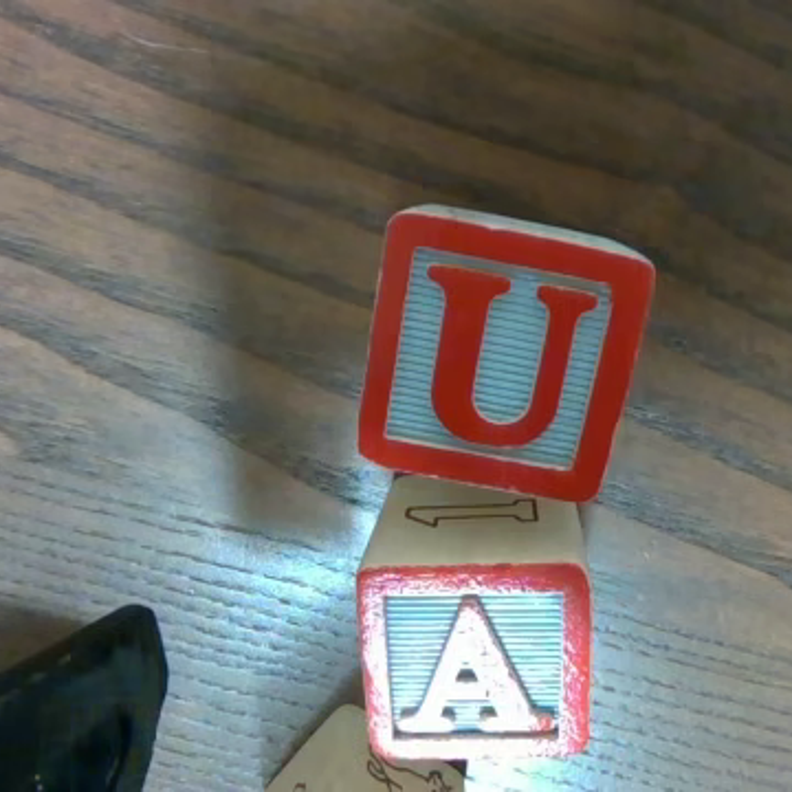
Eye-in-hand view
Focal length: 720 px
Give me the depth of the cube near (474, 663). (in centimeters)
9.3 cm
